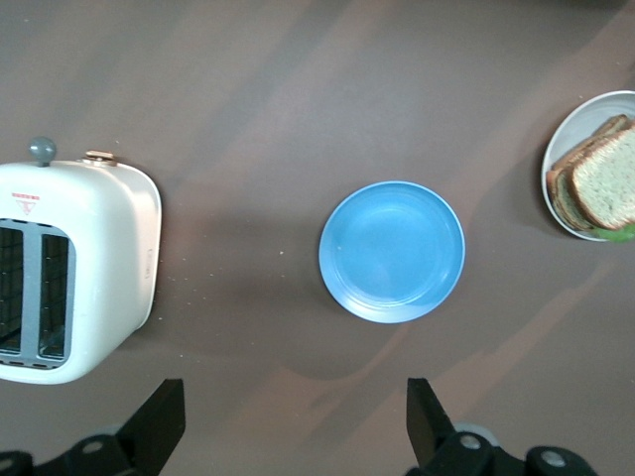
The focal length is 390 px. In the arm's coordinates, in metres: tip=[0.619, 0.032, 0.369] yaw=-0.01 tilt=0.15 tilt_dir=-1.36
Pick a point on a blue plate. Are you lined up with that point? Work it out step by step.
Blue plate: at (392, 251)
Spot straight below the gripper: (304, 224)
Gap right in the image ≈ 0.122 m
Gap up in the image ≈ -0.040 m
Image right, in the arm's axes = (cos(yaw), sin(yaw)) = (cos(-0.01), sin(-0.01)) = (1.000, -0.010)
Image up, in the arm's axes = (-sin(yaw), cos(yaw)) = (0.010, 1.000)
Move = gap right × image right + gap up × image up = 0.122 × (1.000, -0.010) + (-0.040) × (0.010, 1.000) = (0.122, -0.041) m
New position = tip + move = (0.619, 0.032) + (0.122, -0.041) = (0.741, -0.009) m
Length of the move = √(0.122² + (-0.041)²) = 0.129 m
Lined up (within 0.02 m)? 0.129 ≥ 0.02, so no
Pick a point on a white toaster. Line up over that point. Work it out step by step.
White toaster: at (89, 268)
Spot straight below the gripper: (304, 224)
Gap right in the image ≈ -0.207 m
Gap up in the image ≈ -0.007 m
Image right, in the arm's axes = (cos(yaw), sin(yaw)) = (cos(-0.01), sin(-0.01)) = (1.000, -0.010)
Image up, in the arm's axes = (-sin(yaw), cos(yaw)) = (0.010, 1.000)
Move = gap right × image right + gap up × image up = -0.207 × (1.000, -0.010) + (-0.007) × (0.010, 1.000) = (-0.207, -0.005) m
New position = tip + move = (0.619, 0.032) + (-0.207, -0.005) = (0.412, 0.027) m
Length of the move = √((-0.207)² + (-0.005)²) = 0.207 m
Lined up already (within 0.02 m)? 0.207 ≥ 0.02, so no
